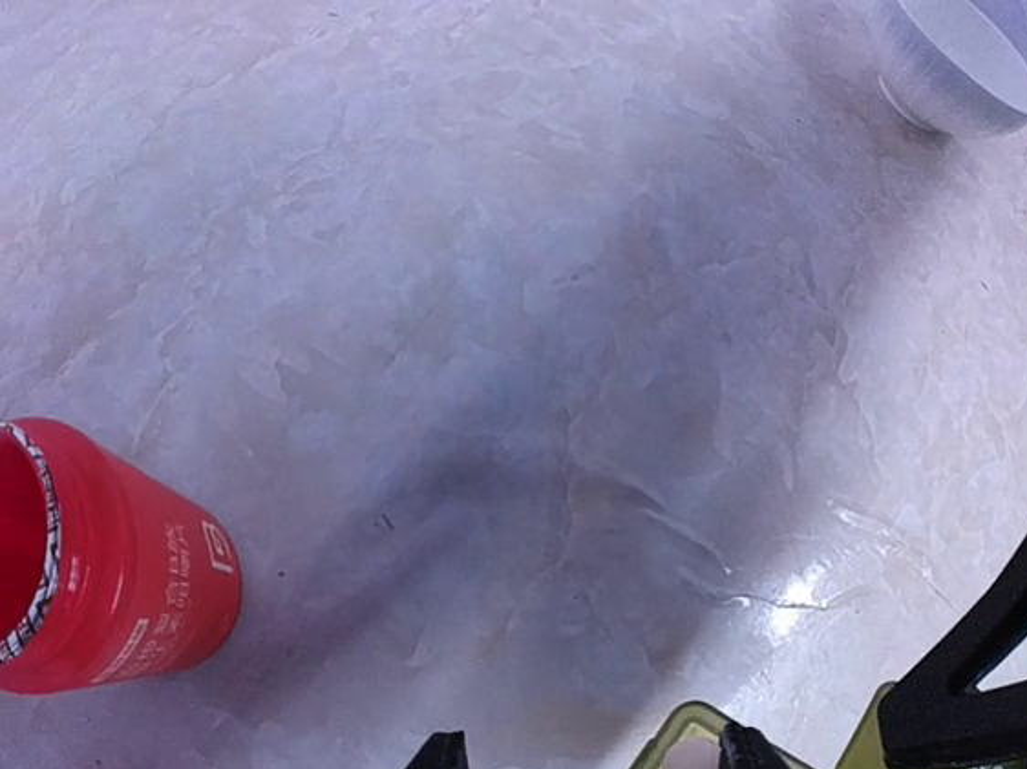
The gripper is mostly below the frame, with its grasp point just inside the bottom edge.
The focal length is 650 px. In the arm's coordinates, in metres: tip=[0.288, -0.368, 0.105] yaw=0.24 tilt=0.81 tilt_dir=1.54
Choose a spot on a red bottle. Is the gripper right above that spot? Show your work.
Red bottle: pixel (119, 574)
Spot straight below the gripper: (507, 703)
Offset right in the picture ≈ -0.082 m
Offset up in the picture ≈ 0.026 m
Picture right, in the arm's axes = (cos(yaw), sin(yaw)) = (cos(0.24), sin(0.24)) = (0.971, 0.238)
Picture up, in the arm's axes = (-sin(yaw), cos(yaw)) = (-0.238, 0.971)
Move = offset right × picture right + offset up × picture up = -0.082 × (0.971, 0.238) + 0.026 × (-0.238, 0.971) = (-0.086, 0.006) m
Goal = tip + move = (0.288, -0.368) + (-0.086, 0.006) = (0.202, -0.362) m
Length of the move = √((-0.086)² + 0.006²) = 0.086 m
Lined up (within 0.02 m)? 0.086 ≥ 0.02, so no
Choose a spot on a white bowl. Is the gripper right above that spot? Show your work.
White bowl: pixel (956, 77)
Spot straight below the gripper: (507, 703)
Offset right in the picture ≈ 0.212 m
Offset up in the picture ≈ 0.276 m
Picture right, in the arm's axes = (cos(yaw), sin(yaw)) = (cos(0.24), sin(0.24)) = (0.971, 0.238)
Picture up, in the arm's axes = (-sin(yaw), cos(yaw)) = (-0.238, 0.971)
Move = offset right × picture right + offset up × picture up = 0.212 × (0.971, 0.238) + 0.276 × (-0.238, 0.971) = (0.140, 0.318) m
Goal = tip + move = (0.288, -0.368) + (0.140, 0.318) = (0.428, -0.050) m
Length of the move = √(0.140² + 0.318²) = 0.347 m
Lined up (within 0.02 m)? 0.347 ≥ 0.02, so no
